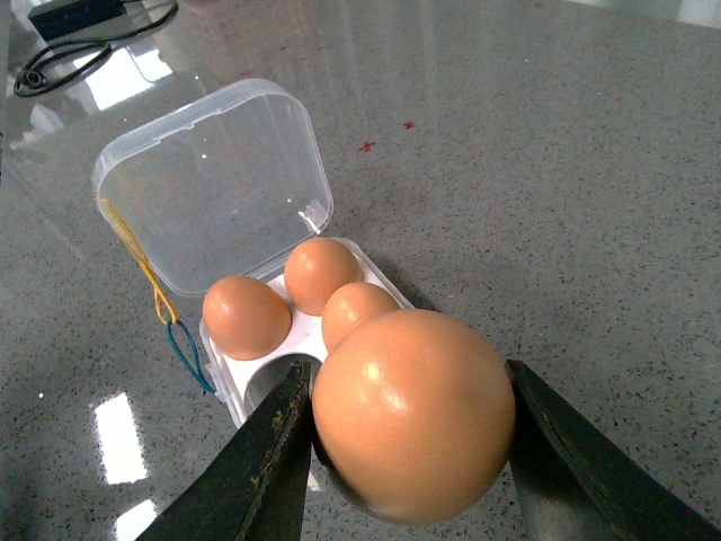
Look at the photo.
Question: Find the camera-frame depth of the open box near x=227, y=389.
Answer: 21.5 centimeters

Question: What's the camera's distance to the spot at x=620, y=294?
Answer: 23.8 centimeters

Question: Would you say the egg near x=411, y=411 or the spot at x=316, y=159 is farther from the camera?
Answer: The spot at x=316, y=159

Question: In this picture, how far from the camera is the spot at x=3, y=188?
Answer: 52.3 centimeters

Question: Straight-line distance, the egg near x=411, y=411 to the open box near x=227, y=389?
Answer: 15.9 centimeters

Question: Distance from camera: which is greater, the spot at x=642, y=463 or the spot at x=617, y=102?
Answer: The spot at x=617, y=102

